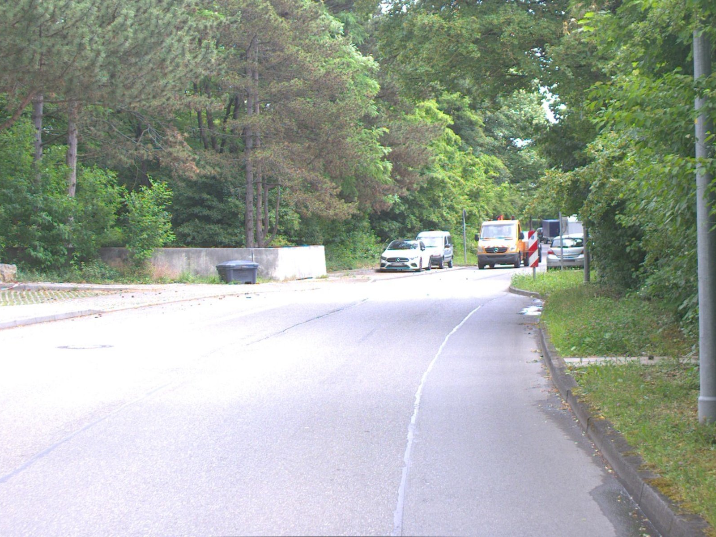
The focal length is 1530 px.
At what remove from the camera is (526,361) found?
1824 cm

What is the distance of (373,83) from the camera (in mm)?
60773

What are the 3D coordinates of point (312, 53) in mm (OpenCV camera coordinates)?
(-1556, -7246, 51896)

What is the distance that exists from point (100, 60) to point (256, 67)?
16387 mm

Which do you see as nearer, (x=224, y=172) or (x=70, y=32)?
(x=70, y=32)

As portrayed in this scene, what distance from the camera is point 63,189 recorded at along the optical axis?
4376cm

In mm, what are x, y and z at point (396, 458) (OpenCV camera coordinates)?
(260, 1276, 10360)

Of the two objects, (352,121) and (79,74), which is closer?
(79,74)

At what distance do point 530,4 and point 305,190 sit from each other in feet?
83.1

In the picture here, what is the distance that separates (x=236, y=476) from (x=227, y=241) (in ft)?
157

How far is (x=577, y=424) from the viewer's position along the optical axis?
12.3 meters

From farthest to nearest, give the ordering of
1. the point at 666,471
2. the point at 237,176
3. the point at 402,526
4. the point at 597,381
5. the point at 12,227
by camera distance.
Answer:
the point at 237,176, the point at 12,227, the point at 597,381, the point at 666,471, the point at 402,526

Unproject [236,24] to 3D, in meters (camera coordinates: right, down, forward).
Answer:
(-3.87, -7.73, 48.77)

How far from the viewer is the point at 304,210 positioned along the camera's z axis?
60146mm

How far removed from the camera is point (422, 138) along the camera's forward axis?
6724 cm

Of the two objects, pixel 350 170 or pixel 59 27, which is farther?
pixel 350 170

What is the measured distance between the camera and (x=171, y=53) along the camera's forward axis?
4085 centimetres

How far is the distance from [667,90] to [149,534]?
19.7ft

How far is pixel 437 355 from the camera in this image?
19150mm

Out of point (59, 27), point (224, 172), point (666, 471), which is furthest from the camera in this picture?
point (224, 172)

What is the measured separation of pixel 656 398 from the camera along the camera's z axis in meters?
12.3

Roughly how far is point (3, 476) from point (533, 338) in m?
13.9

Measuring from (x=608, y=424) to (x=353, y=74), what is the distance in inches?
1649
